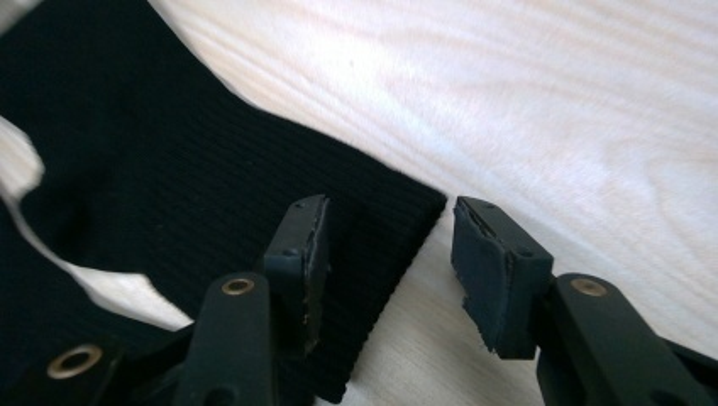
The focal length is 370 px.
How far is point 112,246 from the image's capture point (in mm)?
134

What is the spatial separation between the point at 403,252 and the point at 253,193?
0.175ft

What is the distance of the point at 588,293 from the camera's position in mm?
65

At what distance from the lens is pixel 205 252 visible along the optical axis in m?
0.118

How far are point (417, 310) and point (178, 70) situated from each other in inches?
5.47

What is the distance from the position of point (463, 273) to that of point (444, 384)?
0.044 meters

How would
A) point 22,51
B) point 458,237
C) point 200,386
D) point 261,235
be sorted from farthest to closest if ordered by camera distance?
point 22,51
point 261,235
point 458,237
point 200,386

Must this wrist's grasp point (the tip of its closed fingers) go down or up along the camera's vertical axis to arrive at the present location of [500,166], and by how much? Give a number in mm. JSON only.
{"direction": "up", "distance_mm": 19}

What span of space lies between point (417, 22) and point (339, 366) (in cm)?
12.3

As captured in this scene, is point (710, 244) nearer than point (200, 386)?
No

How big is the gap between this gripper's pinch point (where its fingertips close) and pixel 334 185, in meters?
0.020

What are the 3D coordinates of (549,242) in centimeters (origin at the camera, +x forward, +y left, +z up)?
(11.4, -6.0, -1.3)

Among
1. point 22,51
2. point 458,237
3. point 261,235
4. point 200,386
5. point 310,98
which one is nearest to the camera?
point 200,386

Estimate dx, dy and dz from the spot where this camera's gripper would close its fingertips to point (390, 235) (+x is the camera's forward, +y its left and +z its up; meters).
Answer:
(-0.010, 0.000, -0.003)

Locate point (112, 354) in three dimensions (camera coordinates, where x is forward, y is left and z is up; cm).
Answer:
(5.6, 3.8, -2.3)

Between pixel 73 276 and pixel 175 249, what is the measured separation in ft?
0.165

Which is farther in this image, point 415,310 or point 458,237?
point 415,310

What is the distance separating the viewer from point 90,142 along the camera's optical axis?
154mm

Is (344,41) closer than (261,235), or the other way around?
(261,235)

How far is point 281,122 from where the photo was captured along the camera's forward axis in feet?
0.465

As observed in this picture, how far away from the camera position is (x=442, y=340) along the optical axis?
0.114m

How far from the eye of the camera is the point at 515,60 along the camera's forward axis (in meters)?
0.129

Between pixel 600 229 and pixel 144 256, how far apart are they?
0.489ft

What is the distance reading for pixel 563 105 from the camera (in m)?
0.122

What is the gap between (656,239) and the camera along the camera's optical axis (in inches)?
4.27

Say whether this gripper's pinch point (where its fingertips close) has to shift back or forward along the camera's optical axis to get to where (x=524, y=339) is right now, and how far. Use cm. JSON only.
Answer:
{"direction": "back", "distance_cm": 3.9}

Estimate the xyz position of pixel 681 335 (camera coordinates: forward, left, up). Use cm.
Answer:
(10.2, -9.0, -3.7)
